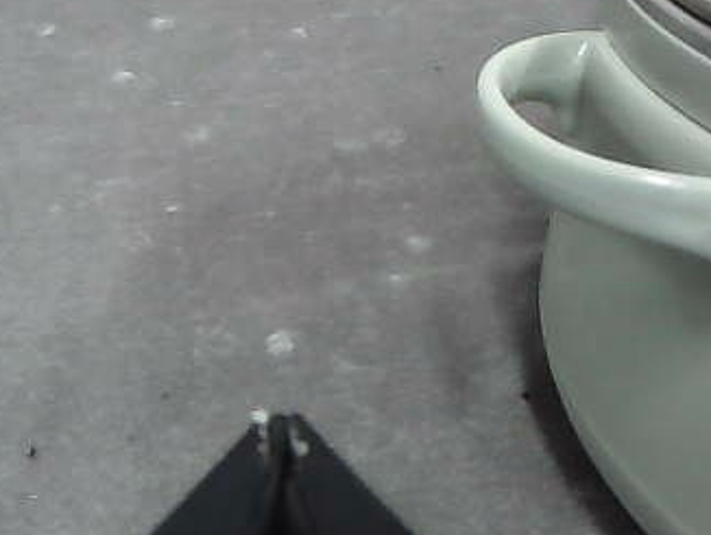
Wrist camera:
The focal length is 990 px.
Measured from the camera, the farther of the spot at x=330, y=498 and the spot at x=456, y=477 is the spot at x=456, y=477.
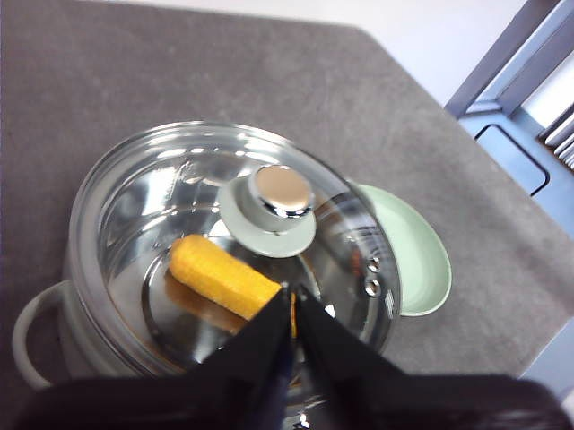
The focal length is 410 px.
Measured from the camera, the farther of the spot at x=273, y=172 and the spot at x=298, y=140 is the spot at x=298, y=140.
